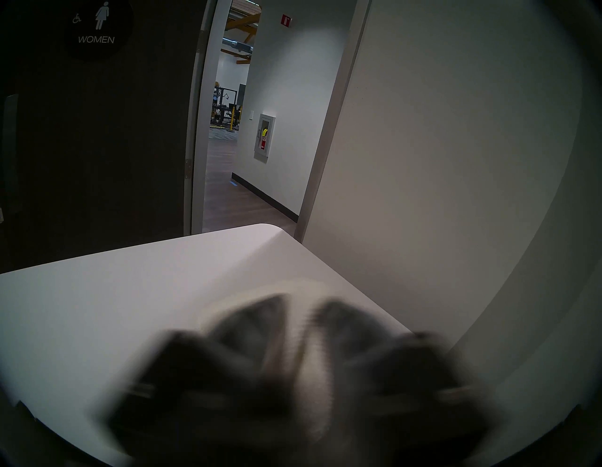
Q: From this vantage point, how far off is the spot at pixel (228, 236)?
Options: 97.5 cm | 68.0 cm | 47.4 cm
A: 47.4 cm
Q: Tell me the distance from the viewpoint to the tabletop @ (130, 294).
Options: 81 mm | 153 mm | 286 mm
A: 286 mm
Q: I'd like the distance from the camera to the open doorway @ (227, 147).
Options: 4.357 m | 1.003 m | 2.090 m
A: 4.357 m
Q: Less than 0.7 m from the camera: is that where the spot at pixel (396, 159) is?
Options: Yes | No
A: Yes
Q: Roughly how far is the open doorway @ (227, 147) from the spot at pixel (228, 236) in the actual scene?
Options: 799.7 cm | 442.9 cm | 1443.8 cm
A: 442.9 cm
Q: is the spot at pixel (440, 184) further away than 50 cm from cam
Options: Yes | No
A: No
